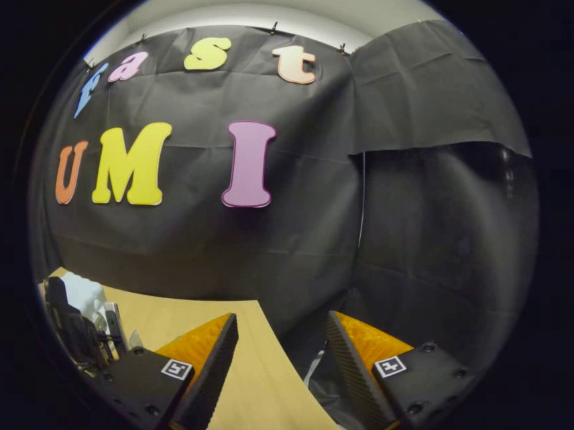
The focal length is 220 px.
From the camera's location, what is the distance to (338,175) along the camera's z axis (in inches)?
34.59

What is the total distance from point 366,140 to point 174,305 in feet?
3.442

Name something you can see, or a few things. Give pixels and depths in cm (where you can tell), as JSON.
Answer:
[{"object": "suitcase", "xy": [84, 291]}, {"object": "black cloth wall", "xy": [289, 244], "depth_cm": 80.7}]

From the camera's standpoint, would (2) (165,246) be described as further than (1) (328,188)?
No

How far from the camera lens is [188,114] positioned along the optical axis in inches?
26.13

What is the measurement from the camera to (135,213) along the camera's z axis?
632 mm

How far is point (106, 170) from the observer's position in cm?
58.8

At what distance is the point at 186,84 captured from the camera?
65.5 cm

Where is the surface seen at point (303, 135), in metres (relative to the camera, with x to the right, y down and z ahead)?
(0.066, -0.351, 0.804)

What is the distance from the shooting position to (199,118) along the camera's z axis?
0.676 m

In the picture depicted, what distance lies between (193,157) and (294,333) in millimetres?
913

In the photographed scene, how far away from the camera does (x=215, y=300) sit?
2.397 ft

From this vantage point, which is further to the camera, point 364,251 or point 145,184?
point 364,251

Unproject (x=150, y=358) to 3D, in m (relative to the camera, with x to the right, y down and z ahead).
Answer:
(-0.056, 0.066, 0.058)

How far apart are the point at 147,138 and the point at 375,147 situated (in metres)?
0.866

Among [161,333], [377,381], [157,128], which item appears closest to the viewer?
[377,381]

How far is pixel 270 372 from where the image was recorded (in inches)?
15.20

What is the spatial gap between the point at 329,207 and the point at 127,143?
836 millimetres
